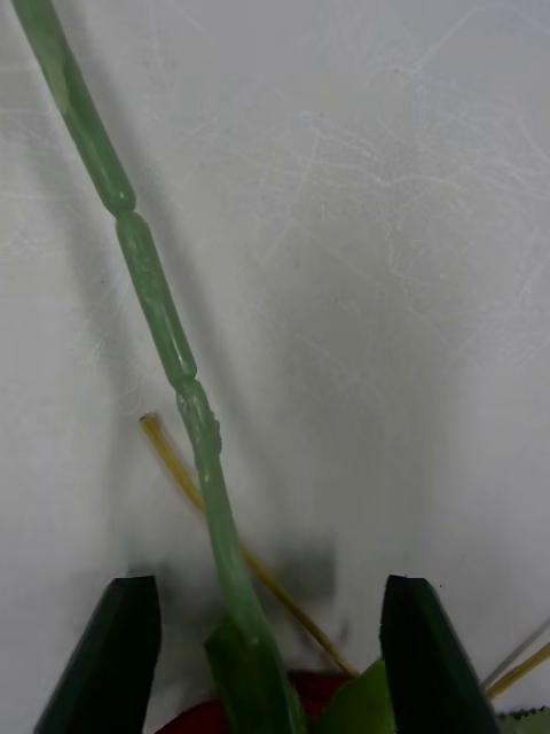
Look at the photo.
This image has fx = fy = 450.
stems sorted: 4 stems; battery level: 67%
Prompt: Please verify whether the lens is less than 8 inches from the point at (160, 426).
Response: yes

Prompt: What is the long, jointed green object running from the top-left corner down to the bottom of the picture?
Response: A green plant stem

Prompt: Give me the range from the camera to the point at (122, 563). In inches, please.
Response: 4.1 inches

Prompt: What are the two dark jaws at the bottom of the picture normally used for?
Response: Gripping objects

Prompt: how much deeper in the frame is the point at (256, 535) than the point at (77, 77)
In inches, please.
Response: 1.3 inches

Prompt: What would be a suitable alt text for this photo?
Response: A long green stem lies across a scuffed pale surface, with two dark gripper jaws at the bottom.

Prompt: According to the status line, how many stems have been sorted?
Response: The status line says 4 stems have been sorted.

